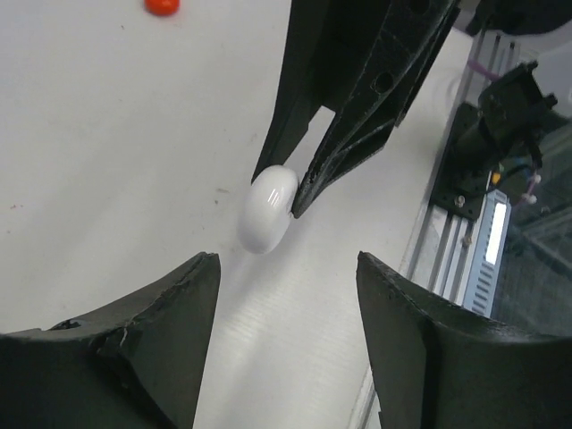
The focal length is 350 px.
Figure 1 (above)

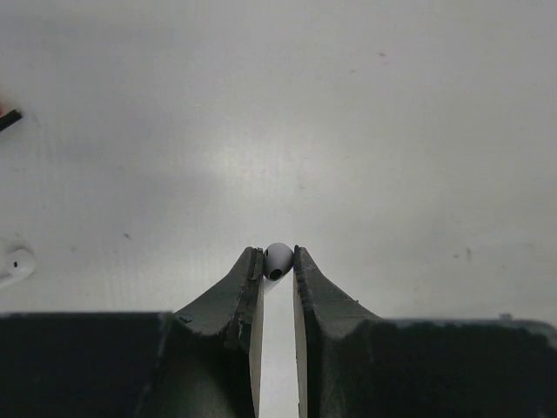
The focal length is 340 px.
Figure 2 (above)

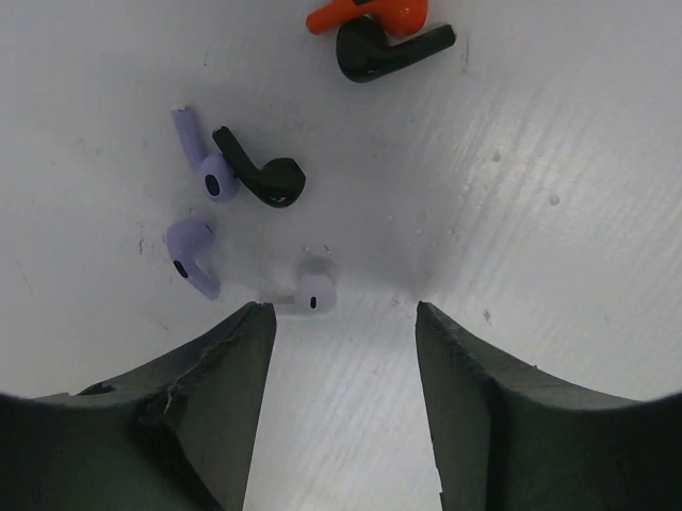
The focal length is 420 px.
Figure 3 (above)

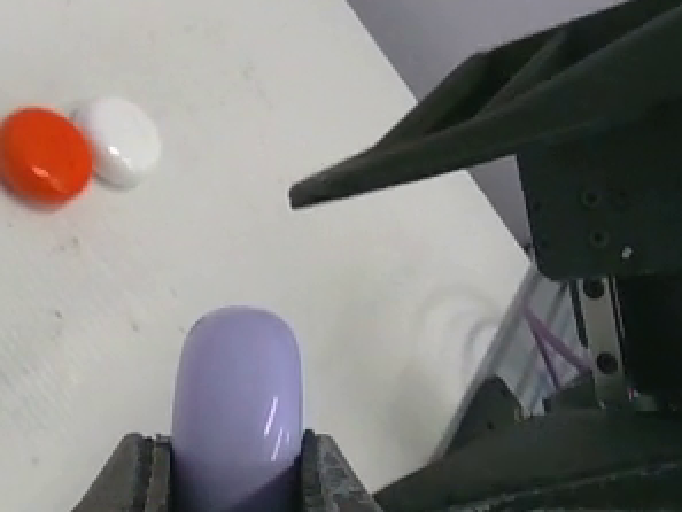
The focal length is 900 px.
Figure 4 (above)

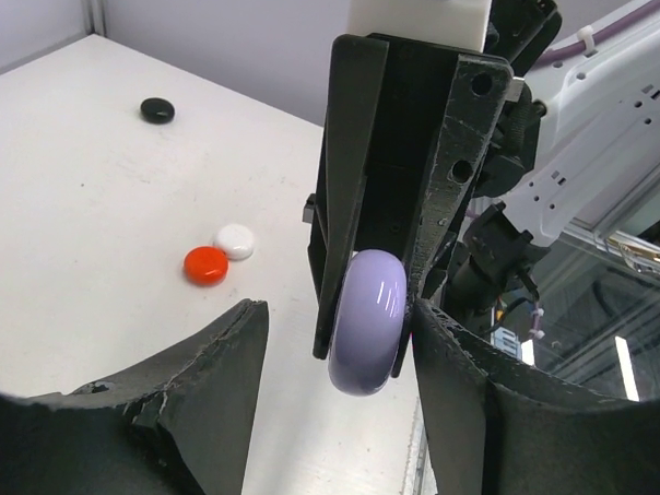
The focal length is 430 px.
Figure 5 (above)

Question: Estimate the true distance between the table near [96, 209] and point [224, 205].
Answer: They're about 6.0 inches apart.

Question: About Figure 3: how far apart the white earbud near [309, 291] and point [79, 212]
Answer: About 3.5 inches.

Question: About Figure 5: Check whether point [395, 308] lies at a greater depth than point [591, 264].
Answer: no

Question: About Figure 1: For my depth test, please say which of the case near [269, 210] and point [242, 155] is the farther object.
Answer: Point [242, 155], by depth.

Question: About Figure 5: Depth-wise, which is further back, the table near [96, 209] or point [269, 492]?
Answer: The table near [96, 209], it's more distant.

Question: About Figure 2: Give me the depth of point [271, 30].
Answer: About 9.4 inches from the camera.

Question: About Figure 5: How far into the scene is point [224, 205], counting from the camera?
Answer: It's 22.7 inches away.

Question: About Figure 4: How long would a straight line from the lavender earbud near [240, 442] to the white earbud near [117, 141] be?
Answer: I get 13.8 inches.

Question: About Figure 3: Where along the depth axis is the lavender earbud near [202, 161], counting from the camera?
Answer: Roughly 5.3 inches.

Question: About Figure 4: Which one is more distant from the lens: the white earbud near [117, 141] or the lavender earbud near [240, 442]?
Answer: That would be the white earbud.

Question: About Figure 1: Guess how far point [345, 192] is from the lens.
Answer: 17.6 inches.

